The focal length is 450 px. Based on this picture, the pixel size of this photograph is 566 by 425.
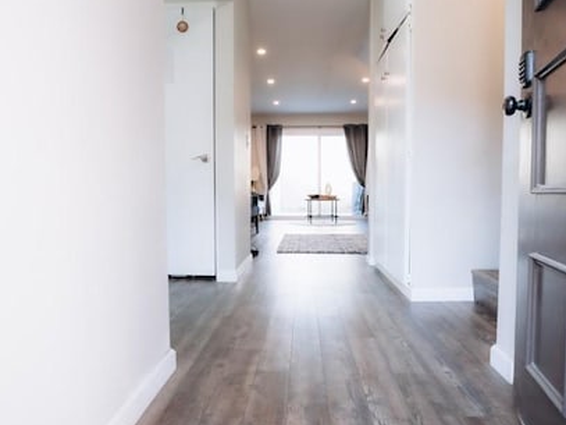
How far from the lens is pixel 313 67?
6.60 meters

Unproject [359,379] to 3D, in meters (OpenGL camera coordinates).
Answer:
(0.27, -0.59, -1.61)

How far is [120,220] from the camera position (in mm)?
1267

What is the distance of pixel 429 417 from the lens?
133 centimetres

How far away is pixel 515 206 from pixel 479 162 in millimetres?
1278

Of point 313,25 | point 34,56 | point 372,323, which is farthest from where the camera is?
point 313,25

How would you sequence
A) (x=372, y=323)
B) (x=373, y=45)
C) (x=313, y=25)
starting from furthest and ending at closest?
(x=313, y=25)
(x=373, y=45)
(x=372, y=323)

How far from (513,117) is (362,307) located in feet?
4.60

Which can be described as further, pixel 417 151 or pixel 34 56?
pixel 417 151

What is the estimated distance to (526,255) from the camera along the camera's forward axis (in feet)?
3.82

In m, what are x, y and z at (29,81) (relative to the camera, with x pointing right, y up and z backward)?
(-0.46, 0.24, -0.82)

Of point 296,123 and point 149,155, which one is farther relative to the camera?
point 296,123

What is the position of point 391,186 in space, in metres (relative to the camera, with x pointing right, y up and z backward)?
(0.78, 0.19, -3.28)

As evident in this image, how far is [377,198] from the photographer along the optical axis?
153 inches

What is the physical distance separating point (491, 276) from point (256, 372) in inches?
60.5

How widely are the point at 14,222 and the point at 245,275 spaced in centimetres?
295

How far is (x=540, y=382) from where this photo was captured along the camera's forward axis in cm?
106

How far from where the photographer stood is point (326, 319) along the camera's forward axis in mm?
2382

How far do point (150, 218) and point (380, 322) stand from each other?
4.45 ft

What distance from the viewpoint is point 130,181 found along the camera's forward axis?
4.39 ft

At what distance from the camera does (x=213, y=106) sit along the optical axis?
341 cm

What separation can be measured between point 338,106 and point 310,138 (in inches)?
50.8

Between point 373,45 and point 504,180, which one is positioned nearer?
point 504,180
